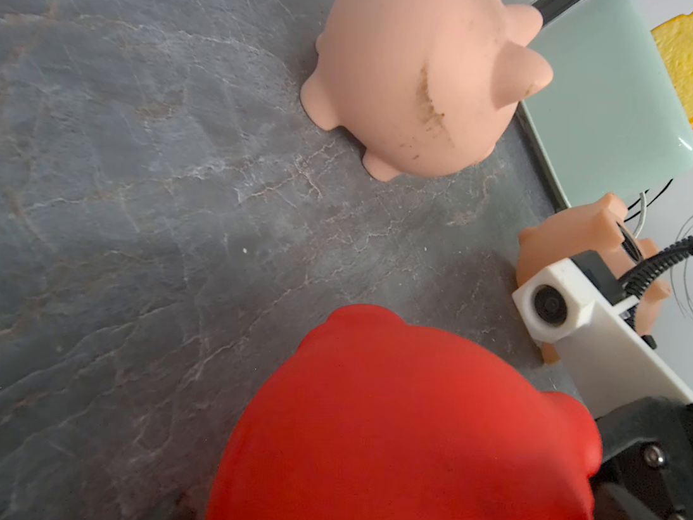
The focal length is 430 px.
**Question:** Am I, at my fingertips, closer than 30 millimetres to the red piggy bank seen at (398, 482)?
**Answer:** yes

